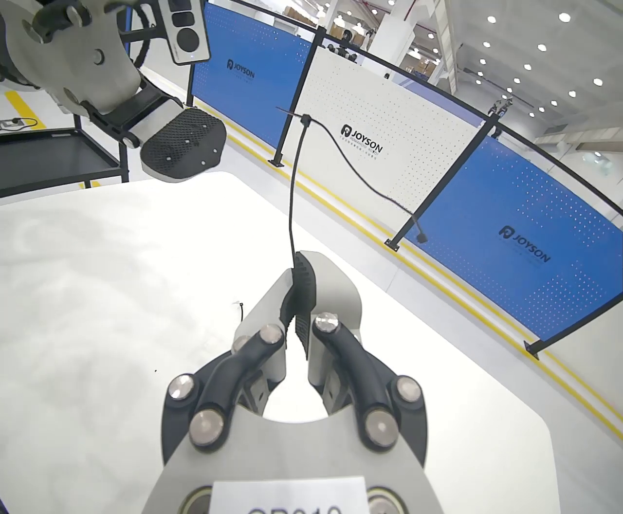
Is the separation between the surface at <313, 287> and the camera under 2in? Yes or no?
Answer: no
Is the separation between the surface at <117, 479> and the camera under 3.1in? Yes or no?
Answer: no
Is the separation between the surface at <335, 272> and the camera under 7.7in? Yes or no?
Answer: yes
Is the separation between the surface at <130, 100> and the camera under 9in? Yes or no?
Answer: yes
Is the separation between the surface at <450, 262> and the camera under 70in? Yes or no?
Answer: yes
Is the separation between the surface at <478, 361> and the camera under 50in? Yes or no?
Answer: no
